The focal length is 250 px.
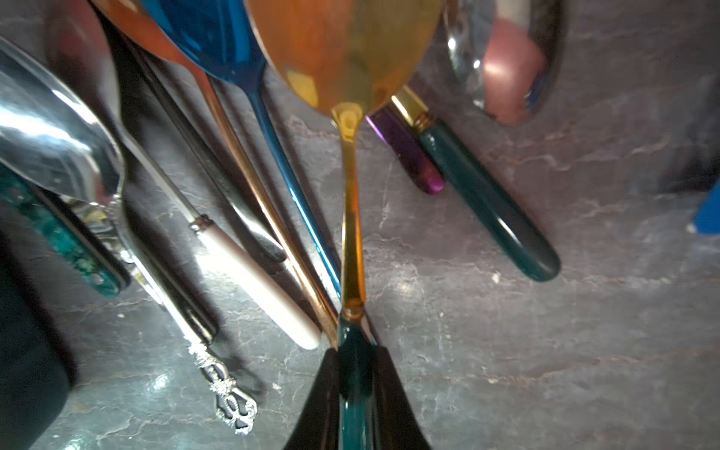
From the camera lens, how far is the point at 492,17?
84 millimetres

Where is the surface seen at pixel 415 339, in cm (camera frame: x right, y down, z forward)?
(3.3, 6.1, 14.0)

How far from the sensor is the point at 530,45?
8.7 cm

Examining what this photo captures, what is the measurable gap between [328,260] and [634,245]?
0.14 metres

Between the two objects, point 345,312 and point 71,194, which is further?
point 71,194

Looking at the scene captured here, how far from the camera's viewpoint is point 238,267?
11.7 centimetres

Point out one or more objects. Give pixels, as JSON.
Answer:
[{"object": "teal-handled spoon", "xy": [353, 218]}]

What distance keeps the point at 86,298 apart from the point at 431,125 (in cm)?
19.8

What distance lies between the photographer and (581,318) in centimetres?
13.2

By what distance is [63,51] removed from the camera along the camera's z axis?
8.6cm

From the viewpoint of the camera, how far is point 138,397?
0.16 m

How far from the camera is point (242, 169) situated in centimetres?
10.9

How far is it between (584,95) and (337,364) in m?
0.13

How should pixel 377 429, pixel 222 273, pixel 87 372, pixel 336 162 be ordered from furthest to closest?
pixel 87 372
pixel 222 273
pixel 336 162
pixel 377 429

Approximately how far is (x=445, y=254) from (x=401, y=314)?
0.04 meters

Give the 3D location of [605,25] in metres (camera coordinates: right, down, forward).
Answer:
(0.092, -0.066, 0.092)

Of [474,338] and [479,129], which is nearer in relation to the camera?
[479,129]

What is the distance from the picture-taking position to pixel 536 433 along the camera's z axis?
0.16 metres
